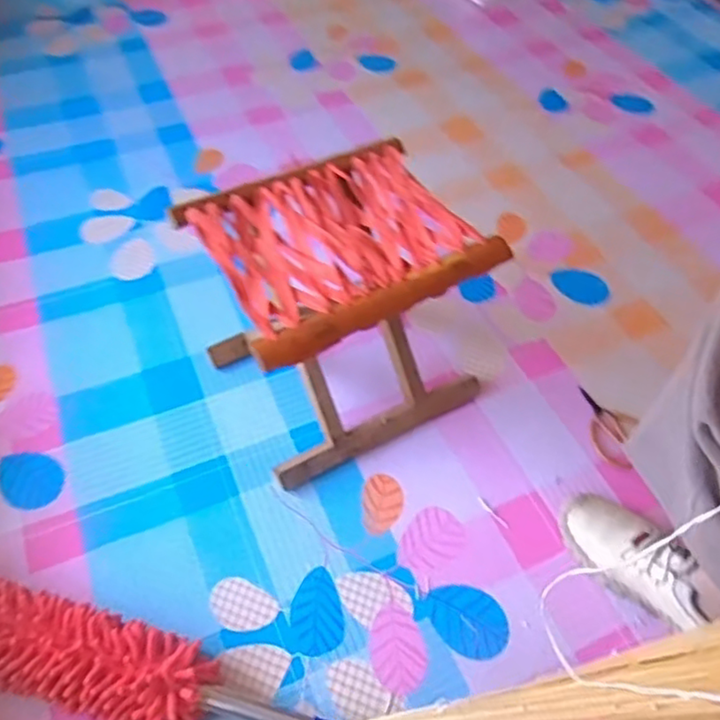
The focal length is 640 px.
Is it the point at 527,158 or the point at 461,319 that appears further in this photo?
the point at 527,158

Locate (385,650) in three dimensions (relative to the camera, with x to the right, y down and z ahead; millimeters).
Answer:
(26, 295, 652)

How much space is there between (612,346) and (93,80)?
104.1cm

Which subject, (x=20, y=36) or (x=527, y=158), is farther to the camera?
(x=20, y=36)

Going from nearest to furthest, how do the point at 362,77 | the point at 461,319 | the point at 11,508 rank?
the point at 11,508 < the point at 461,319 < the point at 362,77

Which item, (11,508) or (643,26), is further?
(643,26)

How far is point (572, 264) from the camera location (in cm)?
98.5

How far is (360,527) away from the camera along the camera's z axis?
73.1 centimetres

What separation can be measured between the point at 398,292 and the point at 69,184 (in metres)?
0.70

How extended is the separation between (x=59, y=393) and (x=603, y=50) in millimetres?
1224

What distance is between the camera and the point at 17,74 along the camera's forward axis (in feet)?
4.00

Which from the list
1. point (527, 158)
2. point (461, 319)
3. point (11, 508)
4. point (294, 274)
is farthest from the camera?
point (527, 158)

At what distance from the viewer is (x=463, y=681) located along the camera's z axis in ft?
2.07

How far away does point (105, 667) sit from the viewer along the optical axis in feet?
1.89

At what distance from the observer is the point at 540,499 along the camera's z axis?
2.462ft

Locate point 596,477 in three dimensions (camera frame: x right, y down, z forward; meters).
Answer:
(0.282, 0.140, 0.766)

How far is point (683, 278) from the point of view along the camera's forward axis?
0.96 metres

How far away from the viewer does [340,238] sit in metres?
0.65

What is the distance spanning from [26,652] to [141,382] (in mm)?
346

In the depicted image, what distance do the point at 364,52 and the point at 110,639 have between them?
3.780 ft

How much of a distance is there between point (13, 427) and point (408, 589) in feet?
1.67

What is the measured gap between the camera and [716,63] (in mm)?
1262

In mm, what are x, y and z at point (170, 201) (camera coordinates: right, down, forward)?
(-308, -257, 1041)
